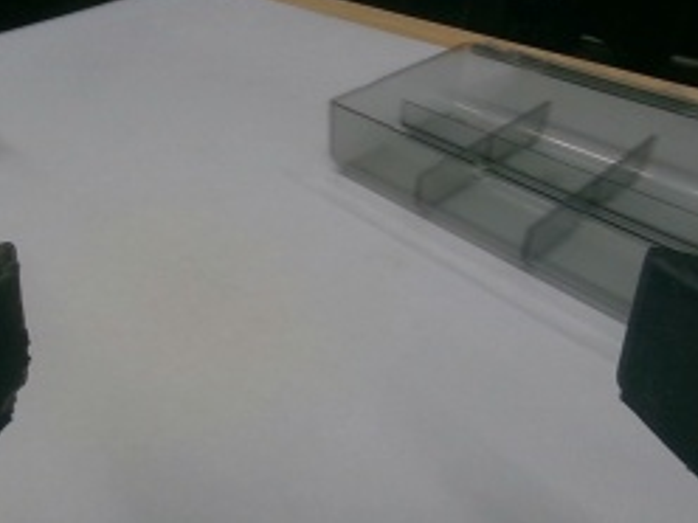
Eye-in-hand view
> Find the distance between point [83, 465] and the box @ [564, 161]. (in centimeters) A rough figure will do.
29 cm.
> The box @ [564, 161] further away than point [291, 437]? Return a boolean.
True
> From the camera, how far is point [561, 411]? (in centimeters) A rough figure will do.
23 cm.
> Which one's nearer, point [429, 462] or point [690, 285]?
Point [690, 285].
